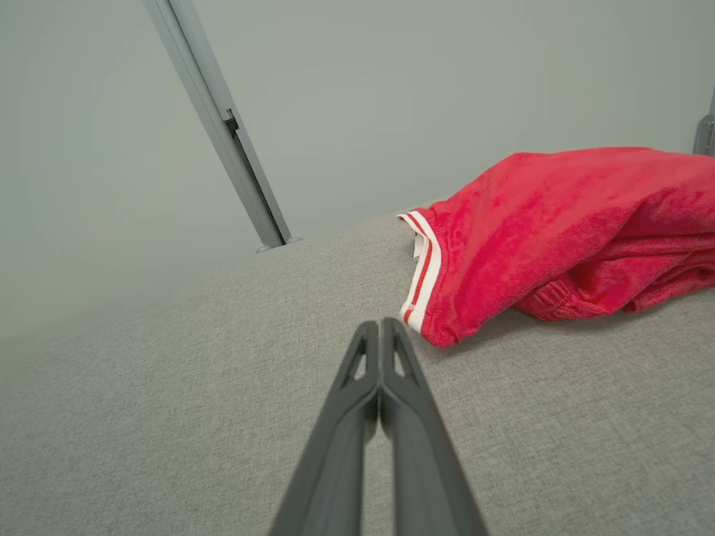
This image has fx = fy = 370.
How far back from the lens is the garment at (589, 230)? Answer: 19.8 cm
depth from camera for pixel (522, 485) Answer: 15.3 cm
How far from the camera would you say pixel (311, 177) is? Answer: 73.4 cm
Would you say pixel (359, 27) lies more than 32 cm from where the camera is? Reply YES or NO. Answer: YES
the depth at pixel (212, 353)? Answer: 28.3 cm
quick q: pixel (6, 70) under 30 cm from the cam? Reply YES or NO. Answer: NO
